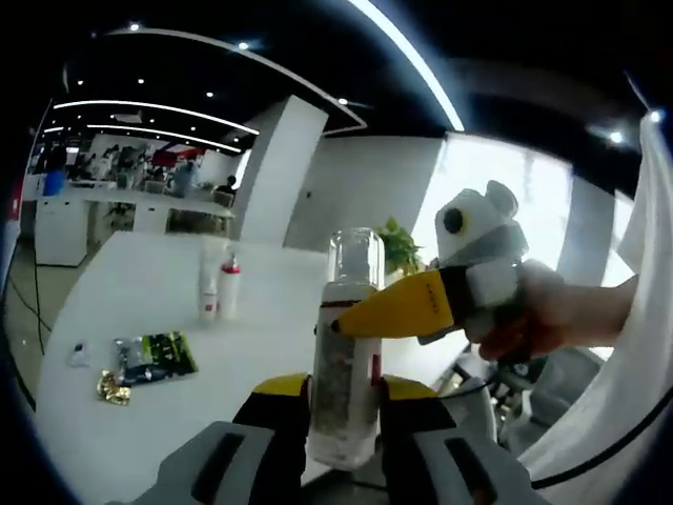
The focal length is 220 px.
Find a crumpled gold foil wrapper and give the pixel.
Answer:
(114, 388)

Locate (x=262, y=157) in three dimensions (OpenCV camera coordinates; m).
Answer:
(-1.066, -1.481, 2.379)

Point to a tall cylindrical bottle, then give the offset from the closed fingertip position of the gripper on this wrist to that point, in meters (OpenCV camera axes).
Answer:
[347,358], offset (0.003, -0.014, -0.031)

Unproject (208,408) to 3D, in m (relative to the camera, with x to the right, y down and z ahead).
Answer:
(-0.195, 0.188, 0.227)

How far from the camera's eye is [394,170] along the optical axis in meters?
2.695

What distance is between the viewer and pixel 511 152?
5.803 ft

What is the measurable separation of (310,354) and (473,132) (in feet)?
9.908

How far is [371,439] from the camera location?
8.5 centimetres

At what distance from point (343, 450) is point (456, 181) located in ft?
9.077

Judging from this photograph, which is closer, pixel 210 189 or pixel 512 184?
pixel 512 184

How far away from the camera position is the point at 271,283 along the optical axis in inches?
29.90

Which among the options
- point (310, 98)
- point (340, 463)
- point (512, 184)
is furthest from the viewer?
point (310, 98)

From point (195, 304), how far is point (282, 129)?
8.866ft

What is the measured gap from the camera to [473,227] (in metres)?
0.154

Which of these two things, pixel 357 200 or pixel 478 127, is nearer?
pixel 478 127

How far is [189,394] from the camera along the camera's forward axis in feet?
0.760

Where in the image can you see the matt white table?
[126,305]

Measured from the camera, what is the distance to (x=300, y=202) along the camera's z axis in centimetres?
365.0

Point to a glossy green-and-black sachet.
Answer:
(158, 357)

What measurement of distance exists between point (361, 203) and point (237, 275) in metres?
2.766

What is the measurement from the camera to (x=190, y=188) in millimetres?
3175
